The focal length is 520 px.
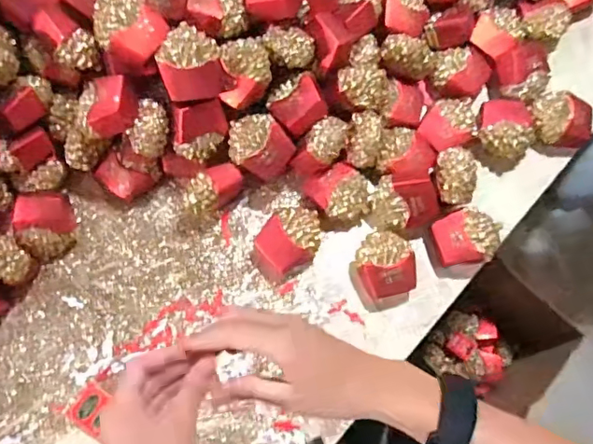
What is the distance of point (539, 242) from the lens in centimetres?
142.3

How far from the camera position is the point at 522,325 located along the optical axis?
1149 mm

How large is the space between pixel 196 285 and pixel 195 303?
23 millimetres

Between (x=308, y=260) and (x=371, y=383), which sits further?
(x=308, y=260)

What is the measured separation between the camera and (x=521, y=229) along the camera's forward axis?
1.426 meters

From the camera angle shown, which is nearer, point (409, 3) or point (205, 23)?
point (205, 23)

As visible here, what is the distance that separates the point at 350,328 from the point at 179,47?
39.5 centimetres

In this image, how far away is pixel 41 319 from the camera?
647mm

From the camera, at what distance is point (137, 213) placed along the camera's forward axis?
0.690 metres

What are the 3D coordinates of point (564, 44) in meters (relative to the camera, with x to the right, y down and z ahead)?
(0.410, -0.273, 0.803)

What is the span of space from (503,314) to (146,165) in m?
0.865

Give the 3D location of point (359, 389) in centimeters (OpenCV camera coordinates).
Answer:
(4.3, 11.7, 37.3)

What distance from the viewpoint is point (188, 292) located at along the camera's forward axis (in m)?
0.669

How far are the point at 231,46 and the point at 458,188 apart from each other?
0.330m

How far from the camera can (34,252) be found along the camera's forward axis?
0.645 m

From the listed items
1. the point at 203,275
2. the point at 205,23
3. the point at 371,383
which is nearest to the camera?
the point at 371,383

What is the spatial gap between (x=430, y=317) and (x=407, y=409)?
1.039ft

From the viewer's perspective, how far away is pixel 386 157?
682mm

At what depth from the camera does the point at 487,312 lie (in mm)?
1178

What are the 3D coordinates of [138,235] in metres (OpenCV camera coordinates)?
(-0.208, 0.017, 0.682)

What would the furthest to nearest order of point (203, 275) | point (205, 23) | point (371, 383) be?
1. point (203, 275)
2. point (205, 23)
3. point (371, 383)

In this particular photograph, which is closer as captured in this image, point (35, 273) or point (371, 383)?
point (371, 383)

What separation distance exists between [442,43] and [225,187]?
367 mm
